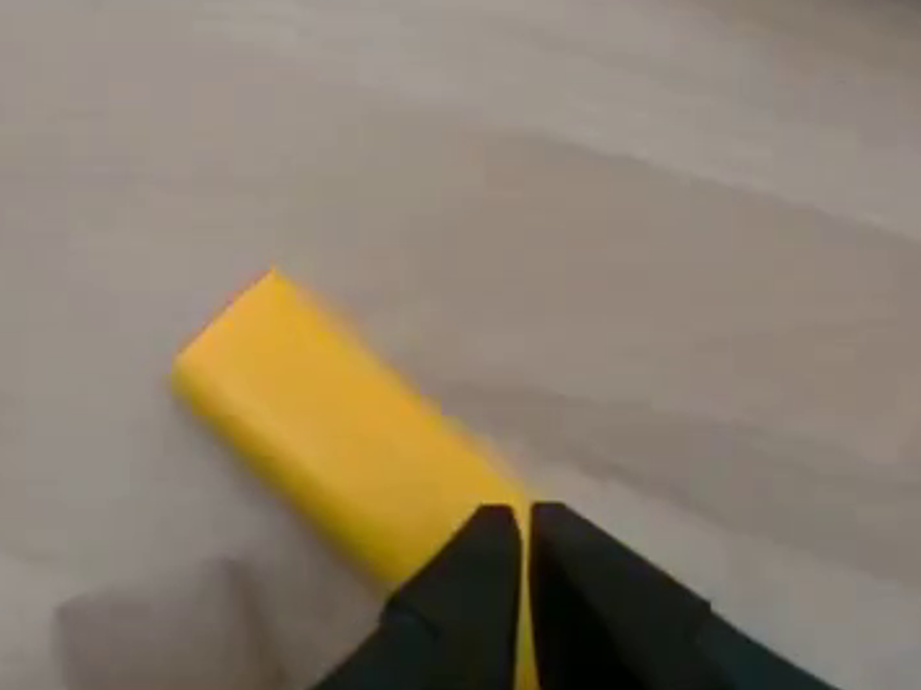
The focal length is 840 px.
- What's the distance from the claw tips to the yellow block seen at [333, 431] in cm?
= 3.5
